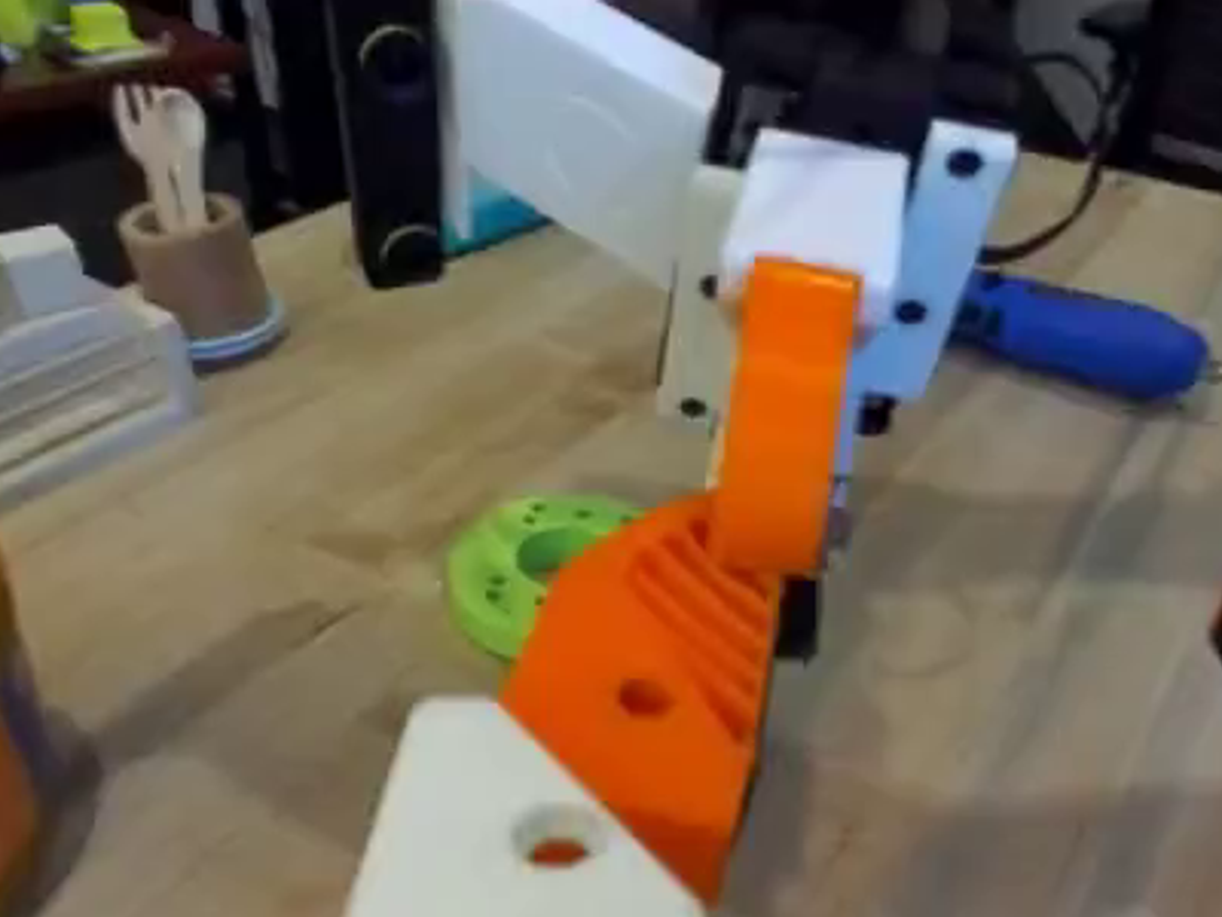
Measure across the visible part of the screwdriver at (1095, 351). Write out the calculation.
Actual size ≈ 4.3 cm
Edge pixels: (1087, 383), (1110, 301)
Apparent size = √((1110 − 1087)² + (383 − 301)²) = 85 px
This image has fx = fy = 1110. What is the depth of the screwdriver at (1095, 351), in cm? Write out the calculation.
Distance from the camera = focal length × actual size / apparent size = 1110 × 4.3 / 85 = 56.2 cm
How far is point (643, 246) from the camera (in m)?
0.298
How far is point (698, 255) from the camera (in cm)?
26.1
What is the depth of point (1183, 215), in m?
0.808
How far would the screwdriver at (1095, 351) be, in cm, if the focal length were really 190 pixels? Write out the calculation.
Distance from the camera = focal length × actual size / apparent size = 190 × 4.3 / 85 = 9.6 cm
